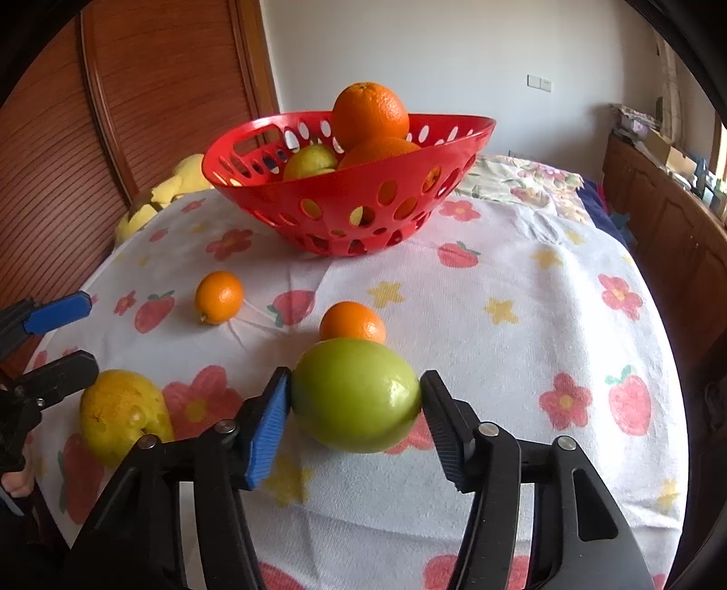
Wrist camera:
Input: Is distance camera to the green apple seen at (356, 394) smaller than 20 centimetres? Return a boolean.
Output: True
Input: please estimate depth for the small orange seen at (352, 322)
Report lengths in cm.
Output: 14.0
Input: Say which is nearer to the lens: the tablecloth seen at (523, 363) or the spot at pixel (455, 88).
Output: tablecloth seen at (523, 363)
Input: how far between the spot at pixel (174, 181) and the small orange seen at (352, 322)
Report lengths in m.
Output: 0.696
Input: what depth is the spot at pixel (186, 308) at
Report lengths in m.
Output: 0.201
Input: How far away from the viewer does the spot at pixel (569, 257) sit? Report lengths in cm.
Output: 19.4
